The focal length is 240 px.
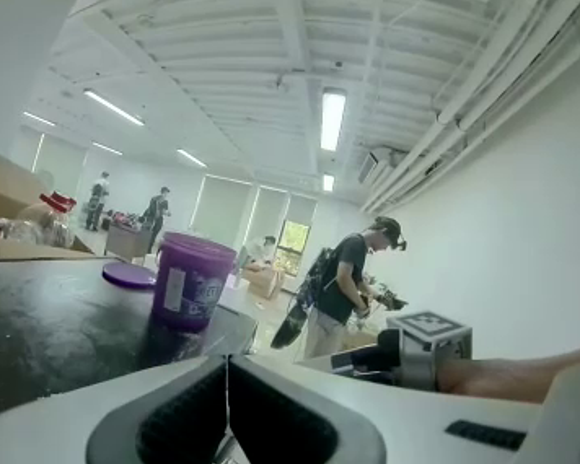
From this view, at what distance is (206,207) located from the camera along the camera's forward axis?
4.294 meters

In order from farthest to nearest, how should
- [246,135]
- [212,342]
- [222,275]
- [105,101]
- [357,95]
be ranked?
[246,135] > [105,101] > [357,95] > [222,275] > [212,342]

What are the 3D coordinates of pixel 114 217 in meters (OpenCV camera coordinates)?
(-3.245, -0.298, 3.841)

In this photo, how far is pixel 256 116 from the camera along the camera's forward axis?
10.687ft

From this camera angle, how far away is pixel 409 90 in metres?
2.056

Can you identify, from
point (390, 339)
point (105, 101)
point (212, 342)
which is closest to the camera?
point (390, 339)

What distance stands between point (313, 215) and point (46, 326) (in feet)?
14.765

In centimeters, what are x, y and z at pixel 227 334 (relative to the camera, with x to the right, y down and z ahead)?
(-12.1, 21.1, 46.6)

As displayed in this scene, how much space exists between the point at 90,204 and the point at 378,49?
4.993 meters

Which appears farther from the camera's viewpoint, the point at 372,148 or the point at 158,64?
the point at 372,148

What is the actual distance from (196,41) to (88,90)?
196.5 centimetres

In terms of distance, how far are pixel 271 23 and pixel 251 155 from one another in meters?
3.006

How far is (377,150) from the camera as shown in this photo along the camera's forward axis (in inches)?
131.24

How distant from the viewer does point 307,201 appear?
462.7cm

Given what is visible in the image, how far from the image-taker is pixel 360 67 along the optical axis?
191.9 centimetres

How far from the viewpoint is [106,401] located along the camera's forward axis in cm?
5.3

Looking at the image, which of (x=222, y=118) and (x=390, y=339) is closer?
(x=390, y=339)

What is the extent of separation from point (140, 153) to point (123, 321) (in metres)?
4.574

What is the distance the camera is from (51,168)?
3.284m

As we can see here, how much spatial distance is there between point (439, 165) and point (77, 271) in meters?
3.360

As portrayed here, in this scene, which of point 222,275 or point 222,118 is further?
point 222,118

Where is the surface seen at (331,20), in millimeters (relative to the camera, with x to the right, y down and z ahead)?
(369, -1459, 1457)

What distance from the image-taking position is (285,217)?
14.974 ft
